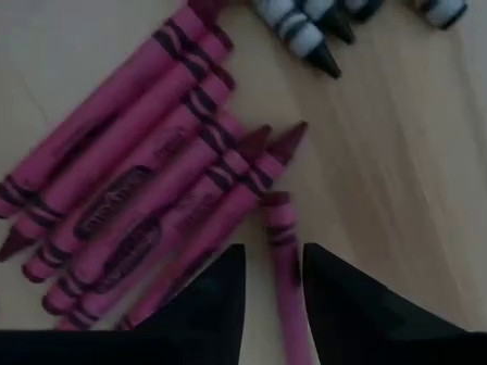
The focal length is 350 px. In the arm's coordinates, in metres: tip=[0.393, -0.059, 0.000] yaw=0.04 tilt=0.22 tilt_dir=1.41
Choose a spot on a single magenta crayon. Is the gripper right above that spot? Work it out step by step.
Single magenta crayon: pixel (284, 271)
Going straight down, the gripper lands at: (276, 256)
Error right in the image ≈ 0.003 m
Error up in the image ≈ -0.005 m
Image right, in the arm's axes = (cos(yaw), sin(yaw)) = (cos(0.04), sin(0.04)) = (0.999, 0.040)
Image up, in the arm's axes = (-sin(yaw), cos(yaw)) = (-0.040, 0.999)
Move = error right * image right + error up * image up = 0.003 * (0.999, 0.040) + (-0.005) * (-0.040, 0.999) = (0.003, -0.005) m
New position = tip + move = (0.393, -0.059) + (0.003, -0.005) = (0.396, -0.064) m
Distance to move = sqrt(0.003^2 + (-0.005)^2) = 0.006 m
Lined up (within 0.02 m)? 0.006 < 0.02, so yes
